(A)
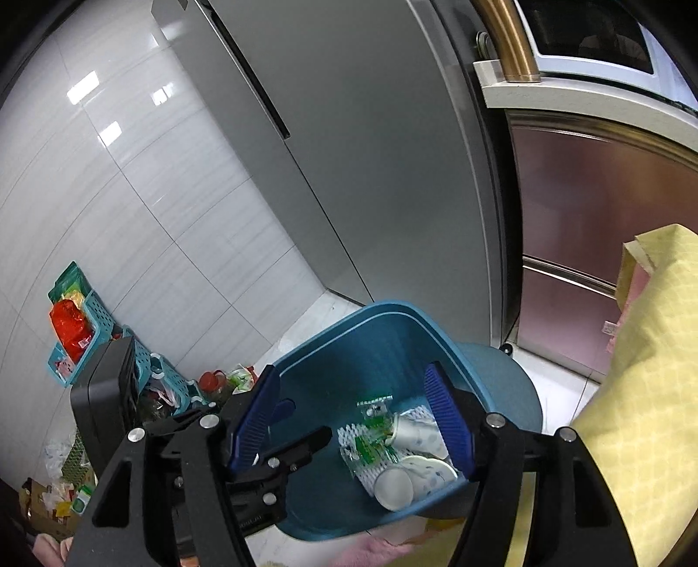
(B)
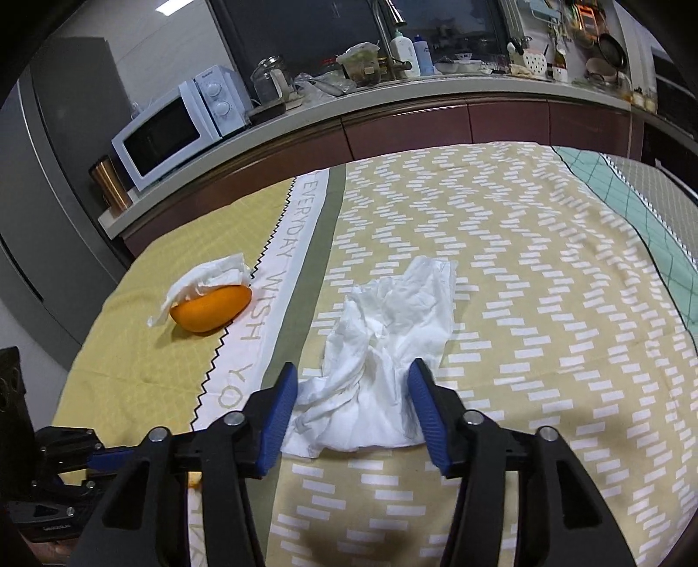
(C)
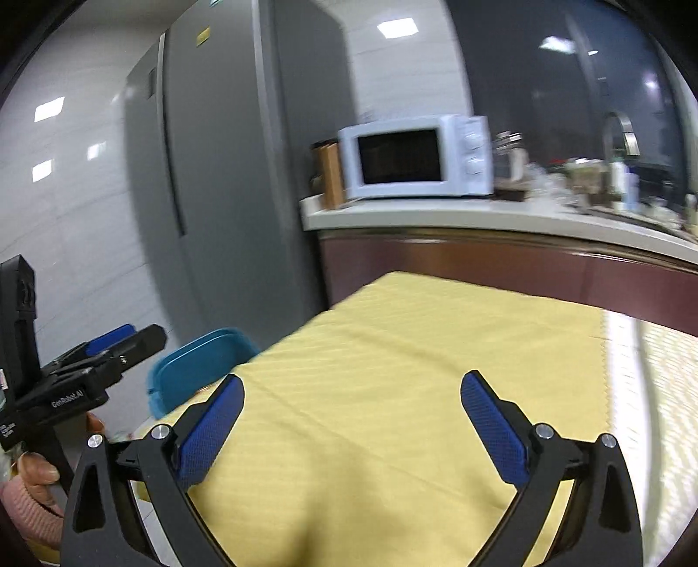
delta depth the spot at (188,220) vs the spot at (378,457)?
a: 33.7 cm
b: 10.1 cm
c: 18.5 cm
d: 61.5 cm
d
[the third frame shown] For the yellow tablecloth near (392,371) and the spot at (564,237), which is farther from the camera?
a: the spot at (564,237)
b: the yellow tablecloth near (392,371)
a
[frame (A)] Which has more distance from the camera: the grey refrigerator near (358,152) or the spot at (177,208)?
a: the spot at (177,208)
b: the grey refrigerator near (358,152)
a
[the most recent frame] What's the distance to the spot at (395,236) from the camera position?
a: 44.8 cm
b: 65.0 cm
b
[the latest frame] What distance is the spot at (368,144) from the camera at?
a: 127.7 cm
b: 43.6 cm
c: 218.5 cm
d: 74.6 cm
d
